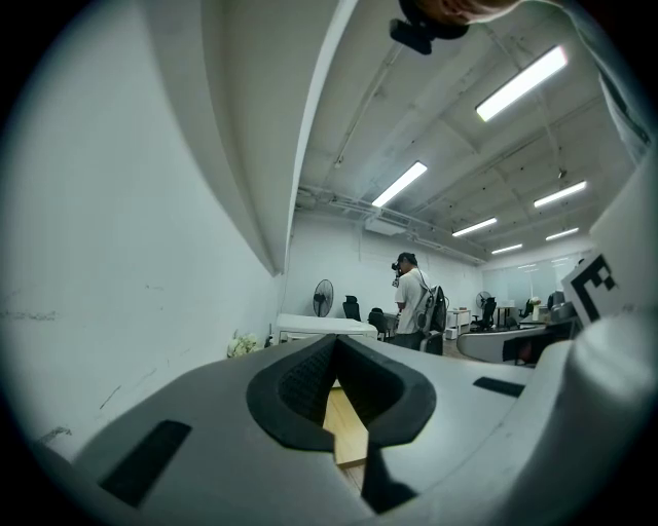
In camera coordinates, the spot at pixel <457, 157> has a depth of 1853 millimetres.
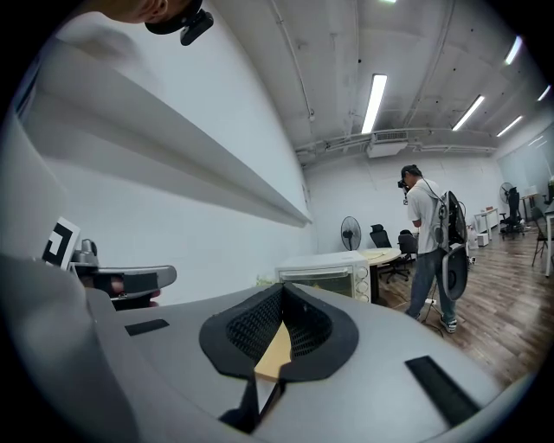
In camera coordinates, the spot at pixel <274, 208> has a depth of 1280 millimetres.
